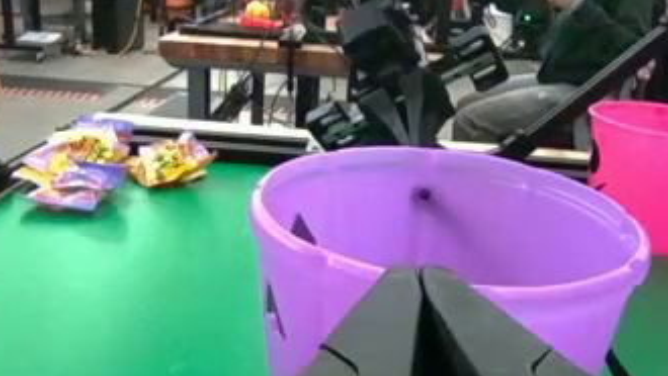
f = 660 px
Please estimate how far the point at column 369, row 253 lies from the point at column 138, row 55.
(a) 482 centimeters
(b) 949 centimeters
(a)
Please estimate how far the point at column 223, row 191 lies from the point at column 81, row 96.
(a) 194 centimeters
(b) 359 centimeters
(b)
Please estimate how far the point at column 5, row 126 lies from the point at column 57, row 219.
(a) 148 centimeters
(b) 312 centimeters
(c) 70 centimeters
(b)
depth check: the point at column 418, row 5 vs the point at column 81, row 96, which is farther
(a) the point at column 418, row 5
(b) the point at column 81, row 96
(b)
